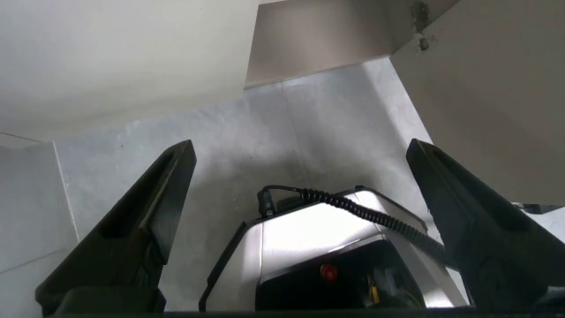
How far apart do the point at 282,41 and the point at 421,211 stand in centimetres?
59.4

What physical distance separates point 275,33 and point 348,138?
32.8 cm

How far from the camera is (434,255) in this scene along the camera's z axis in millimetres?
551

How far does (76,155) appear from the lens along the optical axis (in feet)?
2.091

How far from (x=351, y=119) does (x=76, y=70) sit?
0.632m

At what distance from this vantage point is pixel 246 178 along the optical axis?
2.357 feet

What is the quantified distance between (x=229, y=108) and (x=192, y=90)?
0.675 feet

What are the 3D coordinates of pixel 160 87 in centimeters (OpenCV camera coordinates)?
(-20.1, -12.2, 46.4)

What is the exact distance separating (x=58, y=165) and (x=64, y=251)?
7.42 inches

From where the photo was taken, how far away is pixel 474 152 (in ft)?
1.961

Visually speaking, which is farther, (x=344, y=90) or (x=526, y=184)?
(x=344, y=90)

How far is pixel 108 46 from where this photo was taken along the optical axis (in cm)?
29.8

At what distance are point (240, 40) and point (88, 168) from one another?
0.495m

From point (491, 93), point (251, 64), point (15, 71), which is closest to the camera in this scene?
point (15, 71)

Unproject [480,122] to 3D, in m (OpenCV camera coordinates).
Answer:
(0.389, -0.079, 0.557)

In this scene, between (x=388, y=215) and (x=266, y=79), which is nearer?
(x=388, y=215)

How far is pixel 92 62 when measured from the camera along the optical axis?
12.54 inches

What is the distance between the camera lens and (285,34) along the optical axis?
66.3 cm

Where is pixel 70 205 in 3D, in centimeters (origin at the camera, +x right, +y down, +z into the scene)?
(-47.7, 9.6, 62.9)

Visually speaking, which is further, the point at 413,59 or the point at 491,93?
the point at 413,59

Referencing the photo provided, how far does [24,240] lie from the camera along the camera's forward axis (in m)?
0.475

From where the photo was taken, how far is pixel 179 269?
67.3 centimetres

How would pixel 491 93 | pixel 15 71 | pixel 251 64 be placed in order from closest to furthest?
pixel 15 71
pixel 491 93
pixel 251 64
